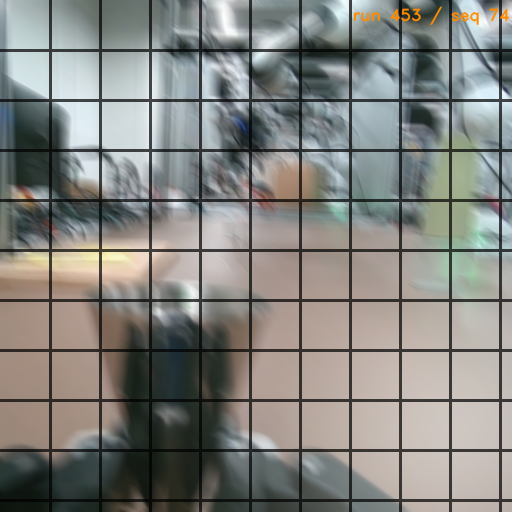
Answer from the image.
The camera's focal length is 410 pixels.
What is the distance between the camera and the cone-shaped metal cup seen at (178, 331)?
Approximately 96 mm

